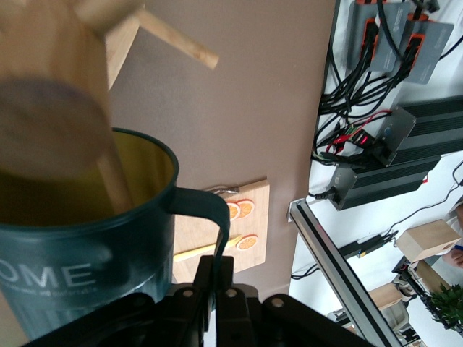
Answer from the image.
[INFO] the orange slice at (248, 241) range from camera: 667 mm
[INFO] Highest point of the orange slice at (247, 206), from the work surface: 21 mm
